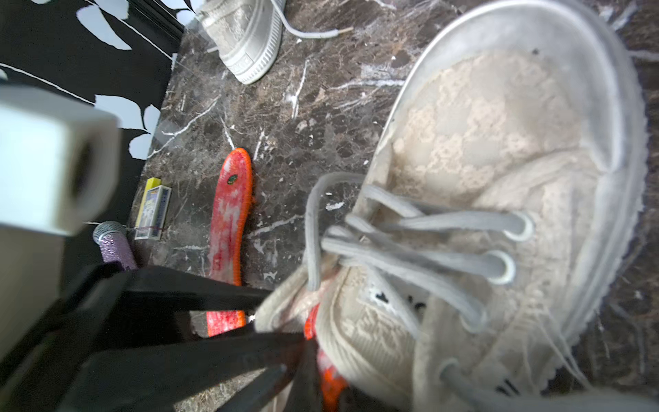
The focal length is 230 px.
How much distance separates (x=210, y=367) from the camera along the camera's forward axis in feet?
0.270

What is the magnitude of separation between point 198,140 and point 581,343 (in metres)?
0.481

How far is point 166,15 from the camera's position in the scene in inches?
23.59

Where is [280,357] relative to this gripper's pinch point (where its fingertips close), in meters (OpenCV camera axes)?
(-0.020, 0.007, 0.003)

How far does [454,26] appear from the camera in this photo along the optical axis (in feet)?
0.346

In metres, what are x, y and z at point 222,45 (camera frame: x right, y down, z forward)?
(-0.129, -0.194, 0.289)

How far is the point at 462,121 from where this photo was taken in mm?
93

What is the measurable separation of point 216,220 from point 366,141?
196 mm

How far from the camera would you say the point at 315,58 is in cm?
26.8

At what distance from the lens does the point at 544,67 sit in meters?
0.075

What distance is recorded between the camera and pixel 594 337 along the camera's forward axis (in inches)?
4.15

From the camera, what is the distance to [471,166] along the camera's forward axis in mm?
89

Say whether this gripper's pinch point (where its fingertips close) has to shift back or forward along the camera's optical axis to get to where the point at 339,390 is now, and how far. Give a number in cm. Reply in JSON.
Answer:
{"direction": "back", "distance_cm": 2.8}

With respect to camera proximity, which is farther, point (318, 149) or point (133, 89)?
point (133, 89)

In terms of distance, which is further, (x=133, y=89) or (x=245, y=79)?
(x=133, y=89)

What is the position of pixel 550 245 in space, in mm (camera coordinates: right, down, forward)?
(66, 9, 68)

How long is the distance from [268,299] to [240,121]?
0.286 meters

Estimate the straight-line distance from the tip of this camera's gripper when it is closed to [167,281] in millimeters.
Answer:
82

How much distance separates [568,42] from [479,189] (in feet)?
0.178

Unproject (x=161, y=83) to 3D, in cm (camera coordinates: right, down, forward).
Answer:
(-44.1, -32.0, 61.8)

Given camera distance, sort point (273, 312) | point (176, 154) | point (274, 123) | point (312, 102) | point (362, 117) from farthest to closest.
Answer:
point (176, 154)
point (274, 123)
point (312, 102)
point (362, 117)
point (273, 312)

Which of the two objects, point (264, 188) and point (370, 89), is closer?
point (370, 89)

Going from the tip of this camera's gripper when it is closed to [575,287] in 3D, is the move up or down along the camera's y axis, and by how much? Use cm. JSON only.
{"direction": "up", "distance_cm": 3.0}

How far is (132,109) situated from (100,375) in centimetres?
70.8

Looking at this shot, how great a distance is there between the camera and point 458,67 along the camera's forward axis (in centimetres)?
10.0

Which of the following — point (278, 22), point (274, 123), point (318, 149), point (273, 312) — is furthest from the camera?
point (278, 22)

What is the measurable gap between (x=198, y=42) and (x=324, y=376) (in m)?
0.669
